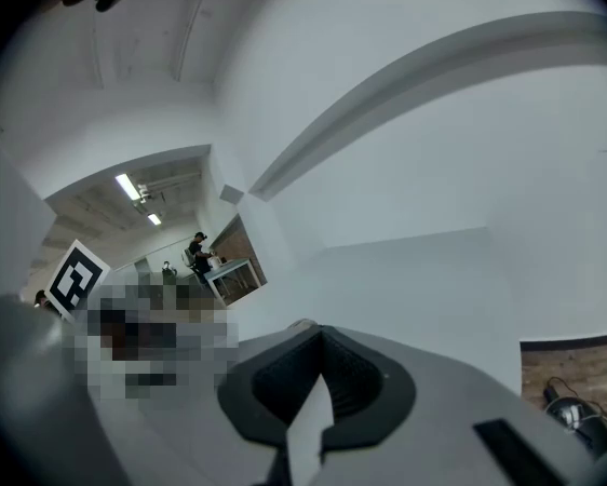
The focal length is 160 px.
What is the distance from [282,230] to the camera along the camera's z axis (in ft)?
5.683

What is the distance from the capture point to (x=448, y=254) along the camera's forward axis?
44.6cm

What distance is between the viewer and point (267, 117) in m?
1.048

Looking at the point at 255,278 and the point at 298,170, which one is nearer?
the point at 298,170

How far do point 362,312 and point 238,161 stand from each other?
6.070ft

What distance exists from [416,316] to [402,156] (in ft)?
2.408

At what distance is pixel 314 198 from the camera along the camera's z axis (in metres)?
1.214

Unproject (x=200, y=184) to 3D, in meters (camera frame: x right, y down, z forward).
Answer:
(-2.521, -1.425, 3.563)

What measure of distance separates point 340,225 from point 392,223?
37.3 cm

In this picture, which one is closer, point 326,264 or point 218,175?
point 326,264

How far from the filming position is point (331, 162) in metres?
0.988

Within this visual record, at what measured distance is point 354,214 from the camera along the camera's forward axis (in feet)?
3.281

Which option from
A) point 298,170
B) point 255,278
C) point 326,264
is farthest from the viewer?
point 255,278

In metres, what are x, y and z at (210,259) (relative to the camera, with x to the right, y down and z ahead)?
(-1.980, 0.346, 3.244)

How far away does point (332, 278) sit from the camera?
70.9 centimetres

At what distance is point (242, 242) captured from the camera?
9.806 ft

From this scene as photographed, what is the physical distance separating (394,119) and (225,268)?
315.4 centimetres
